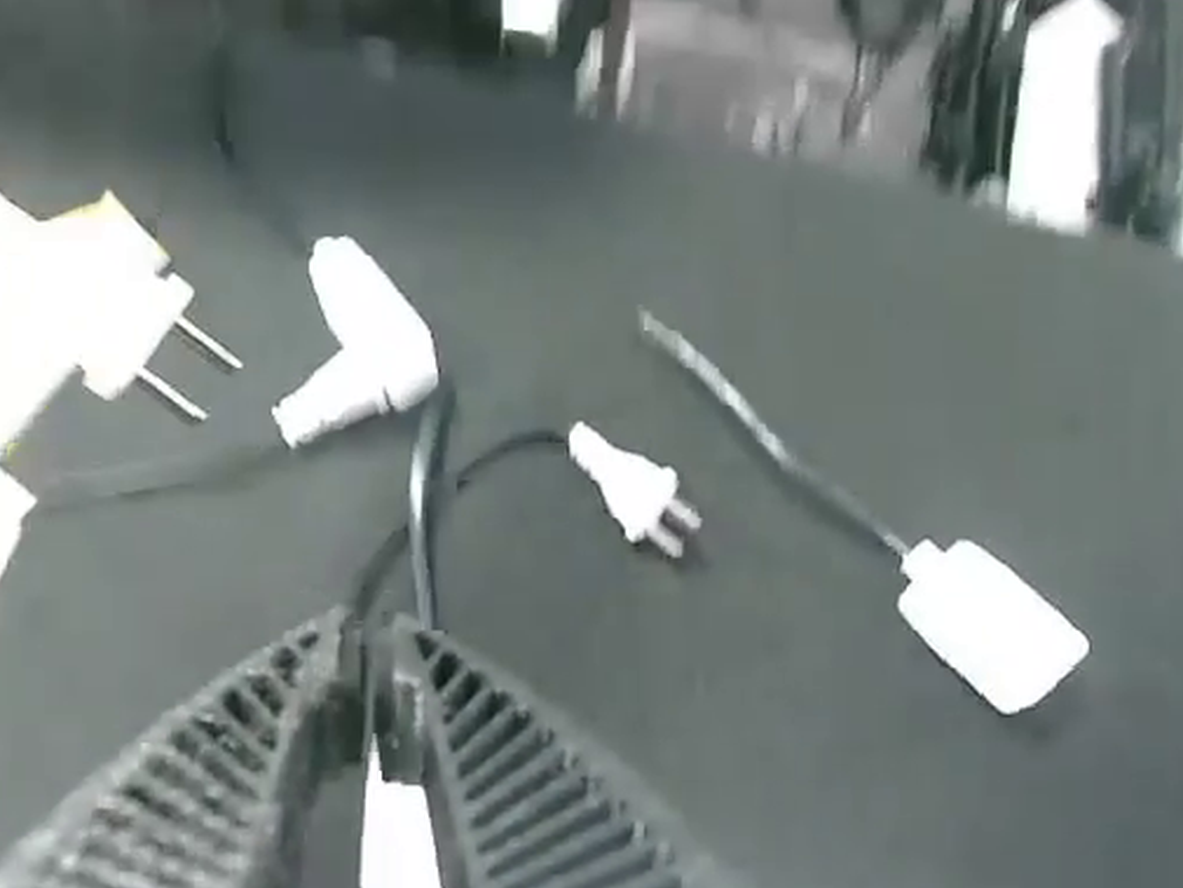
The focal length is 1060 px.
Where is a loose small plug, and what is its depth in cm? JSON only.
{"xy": [633, 483], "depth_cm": 36.4}
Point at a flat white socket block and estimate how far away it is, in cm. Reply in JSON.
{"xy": [982, 626], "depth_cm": 34.6}
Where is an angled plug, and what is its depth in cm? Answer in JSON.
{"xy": [361, 343], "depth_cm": 36.9}
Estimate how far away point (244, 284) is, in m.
0.410
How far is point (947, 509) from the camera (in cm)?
36.9
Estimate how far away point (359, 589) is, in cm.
36.4
